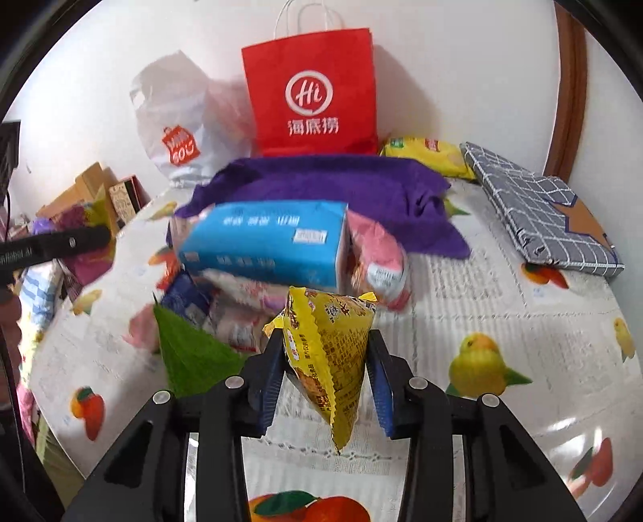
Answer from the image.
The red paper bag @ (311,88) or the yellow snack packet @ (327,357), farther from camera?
The red paper bag
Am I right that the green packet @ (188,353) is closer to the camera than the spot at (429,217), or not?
Yes
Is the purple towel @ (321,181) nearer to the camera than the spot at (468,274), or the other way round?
The spot at (468,274)
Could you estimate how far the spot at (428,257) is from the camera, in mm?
Around 251 millimetres
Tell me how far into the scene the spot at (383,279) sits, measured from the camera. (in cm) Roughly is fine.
Around 18 centimetres
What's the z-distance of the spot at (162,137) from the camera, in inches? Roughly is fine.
Around 15 inches
